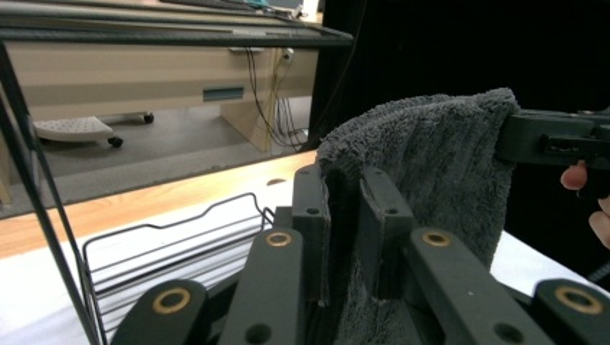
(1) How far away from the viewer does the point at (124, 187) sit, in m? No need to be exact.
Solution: Approximately 1.40 m.
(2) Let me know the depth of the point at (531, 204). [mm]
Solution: It's about 1139 mm away.
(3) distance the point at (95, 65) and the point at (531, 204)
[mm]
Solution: ~1704 mm
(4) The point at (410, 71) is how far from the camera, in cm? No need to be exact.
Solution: 140 cm.
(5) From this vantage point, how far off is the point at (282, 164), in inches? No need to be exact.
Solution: The point at (282, 164) sits about 25 in away.
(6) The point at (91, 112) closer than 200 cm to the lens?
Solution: Yes.
